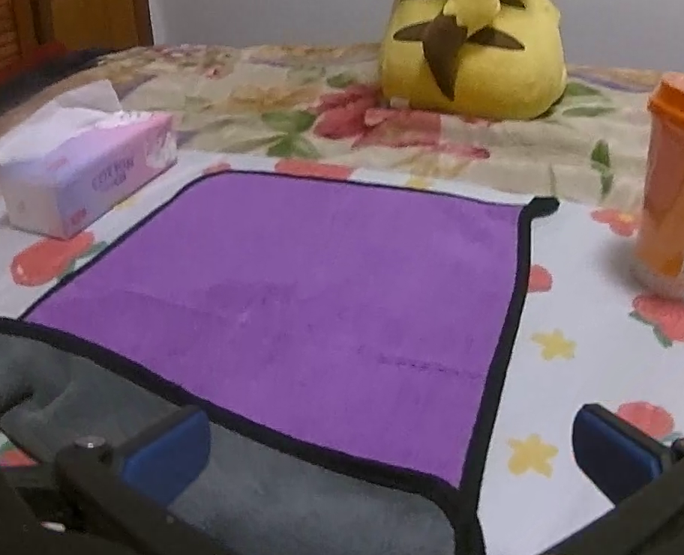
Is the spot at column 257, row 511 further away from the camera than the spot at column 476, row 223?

no

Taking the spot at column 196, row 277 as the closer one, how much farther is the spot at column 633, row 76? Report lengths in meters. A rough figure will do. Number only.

0.40

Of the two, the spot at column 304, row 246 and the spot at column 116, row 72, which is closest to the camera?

spot at column 304, row 246

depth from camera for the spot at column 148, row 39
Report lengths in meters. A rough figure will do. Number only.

1.83

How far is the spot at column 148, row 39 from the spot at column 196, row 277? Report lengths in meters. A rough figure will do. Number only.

1.83

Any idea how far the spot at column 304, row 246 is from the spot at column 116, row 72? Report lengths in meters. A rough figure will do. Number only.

0.69

